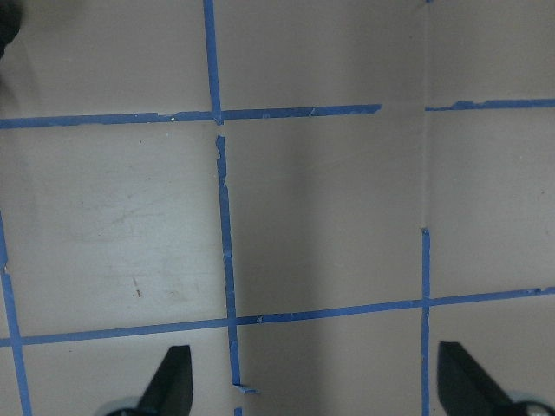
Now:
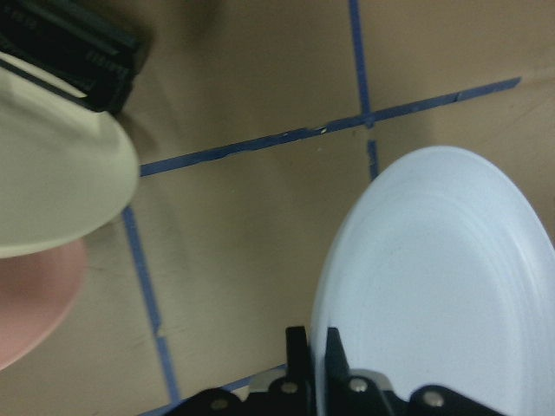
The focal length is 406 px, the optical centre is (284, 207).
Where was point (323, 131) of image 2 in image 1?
[172, 119]
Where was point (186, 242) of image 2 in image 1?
[34, 194]
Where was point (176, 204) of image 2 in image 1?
[29, 159]
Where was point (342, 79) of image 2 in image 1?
[194, 75]
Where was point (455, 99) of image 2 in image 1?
[309, 112]
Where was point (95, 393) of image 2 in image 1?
out of view
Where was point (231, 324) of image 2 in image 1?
[68, 280]
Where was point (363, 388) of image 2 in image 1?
on the gripper
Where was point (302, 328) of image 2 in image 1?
on the gripper
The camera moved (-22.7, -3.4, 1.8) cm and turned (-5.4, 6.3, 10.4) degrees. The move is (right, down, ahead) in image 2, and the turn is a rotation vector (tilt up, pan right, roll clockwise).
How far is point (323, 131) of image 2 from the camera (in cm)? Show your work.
In image 1: (172, 119)
Lens distortion: small
Without the rotation = (172, 119) rotated by (5.4, -6.3, -10.4) degrees = (100, 101)
Parallax in x = 100 - 323 = -223 px
Pixels from centre = 100 - 284 = -184 px
Depth = (focal length × move right - pixels from centre × move ahead) / parallax = (406 × (-22.7) - (-184) × 1.8) / (-223) = (-9216.2 - (-331.2)) / (-223) = -8885 / (-223) = 39.8 cm
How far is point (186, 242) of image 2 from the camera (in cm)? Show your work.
In image 1: (34, 194)
Lens distortion: small
Without the rotation = (34, 194) rotated by (5.4, -6.3, -10.4) degrees = (-34, 207)
Parallax in x = -34 - 186 = -220 px
Pixels from centre = -34 - 284 = -318 px
Depth = (focal length × move right - pixels from centre × move ahead) / parallax = (406 × (-22.7) - (-318) × 1.8) / (-220) = (-9216.2 - (-572.4)) / (-220) = -8643.8 / (-220) = 39.3 cm
